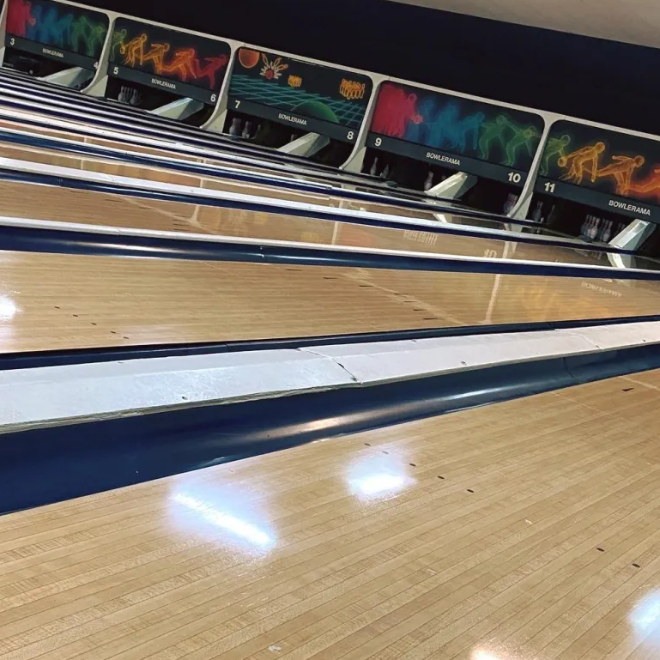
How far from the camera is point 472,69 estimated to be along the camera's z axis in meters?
8.56

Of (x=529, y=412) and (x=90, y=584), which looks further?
(x=529, y=412)

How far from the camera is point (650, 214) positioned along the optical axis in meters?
7.59

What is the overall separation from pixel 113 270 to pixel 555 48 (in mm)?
5568

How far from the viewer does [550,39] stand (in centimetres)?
763

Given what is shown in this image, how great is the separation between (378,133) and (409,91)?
421 mm

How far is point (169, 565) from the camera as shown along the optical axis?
1.39 metres

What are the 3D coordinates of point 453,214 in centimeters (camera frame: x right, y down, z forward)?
(86, -80, 728)

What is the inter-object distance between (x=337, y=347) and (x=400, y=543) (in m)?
1.14

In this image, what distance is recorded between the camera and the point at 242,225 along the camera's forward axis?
170 inches

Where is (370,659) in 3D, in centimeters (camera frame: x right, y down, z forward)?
(5, 42, 130)

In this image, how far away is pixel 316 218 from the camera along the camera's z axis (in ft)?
17.2

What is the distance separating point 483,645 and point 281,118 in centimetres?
807

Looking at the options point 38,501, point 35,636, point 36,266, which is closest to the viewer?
point 35,636

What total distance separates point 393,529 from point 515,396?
128 centimetres

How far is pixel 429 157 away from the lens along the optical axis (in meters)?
8.47

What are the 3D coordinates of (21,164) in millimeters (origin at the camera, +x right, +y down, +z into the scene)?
(-1277, -683, 4217)

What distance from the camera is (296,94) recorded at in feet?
29.8

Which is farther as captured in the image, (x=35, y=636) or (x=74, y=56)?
(x=74, y=56)

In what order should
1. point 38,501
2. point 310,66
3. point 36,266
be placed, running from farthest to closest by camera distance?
1. point 310,66
2. point 36,266
3. point 38,501

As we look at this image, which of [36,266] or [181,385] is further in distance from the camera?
[36,266]

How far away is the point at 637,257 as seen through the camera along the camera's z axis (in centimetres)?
748

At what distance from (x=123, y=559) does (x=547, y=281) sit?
160 inches
